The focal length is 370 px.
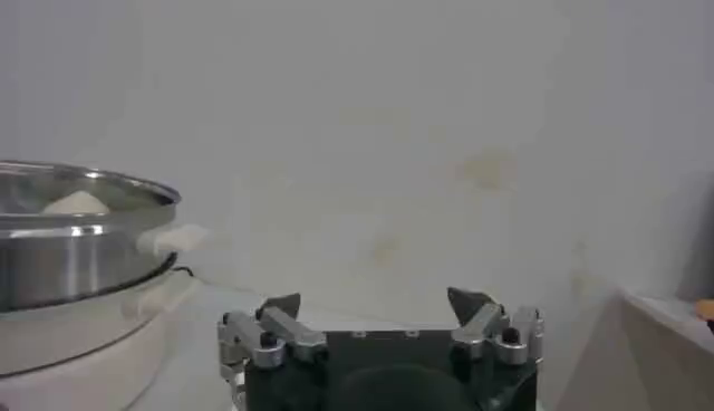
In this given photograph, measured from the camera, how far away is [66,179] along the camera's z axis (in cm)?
48.3

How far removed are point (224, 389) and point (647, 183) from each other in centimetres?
75.6

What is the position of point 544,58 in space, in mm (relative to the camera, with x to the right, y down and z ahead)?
(317, -260, 616)

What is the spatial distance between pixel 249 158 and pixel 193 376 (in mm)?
390

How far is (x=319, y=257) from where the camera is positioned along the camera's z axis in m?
0.70

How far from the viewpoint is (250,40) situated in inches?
26.14

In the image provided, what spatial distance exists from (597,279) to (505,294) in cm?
17.1

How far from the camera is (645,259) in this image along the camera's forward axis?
2.184 feet

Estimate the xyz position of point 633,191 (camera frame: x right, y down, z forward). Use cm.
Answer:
(49.1, -3.5, 64.5)

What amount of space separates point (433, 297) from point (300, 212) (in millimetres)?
302

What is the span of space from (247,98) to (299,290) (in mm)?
380

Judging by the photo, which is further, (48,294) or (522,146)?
(522,146)

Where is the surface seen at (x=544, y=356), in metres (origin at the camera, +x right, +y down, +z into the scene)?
(0.366, 0.287, 0.711)

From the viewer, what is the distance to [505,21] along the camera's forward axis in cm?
61.1

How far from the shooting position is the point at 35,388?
295 mm

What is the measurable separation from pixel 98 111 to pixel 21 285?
0.56 metres

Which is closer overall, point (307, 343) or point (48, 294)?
point (307, 343)

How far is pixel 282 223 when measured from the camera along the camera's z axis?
2.293 feet

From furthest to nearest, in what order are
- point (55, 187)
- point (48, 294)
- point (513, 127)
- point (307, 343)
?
1. point (513, 127)
2. point (55, 187)
3. point (48, 294)
4. point (307, 343)

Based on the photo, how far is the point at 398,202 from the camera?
676 millimetres

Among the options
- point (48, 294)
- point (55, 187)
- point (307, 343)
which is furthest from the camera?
point (55, 187)

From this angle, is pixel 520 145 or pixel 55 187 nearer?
pixel 55 187

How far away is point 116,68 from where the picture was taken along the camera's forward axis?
692mm
